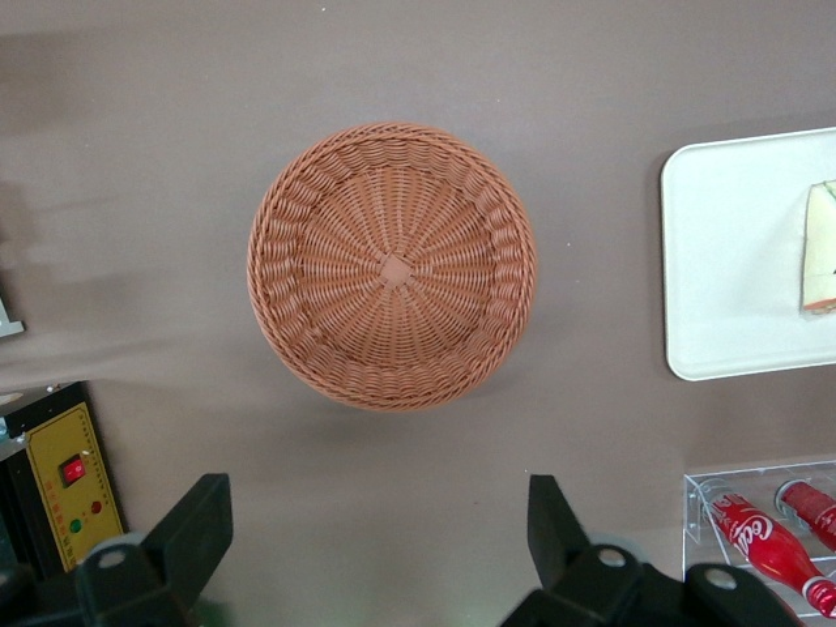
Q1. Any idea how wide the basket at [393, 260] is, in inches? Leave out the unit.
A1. 11.4

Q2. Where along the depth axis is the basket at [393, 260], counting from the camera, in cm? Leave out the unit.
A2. 55.5

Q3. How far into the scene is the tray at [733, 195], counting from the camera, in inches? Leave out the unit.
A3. 21.9

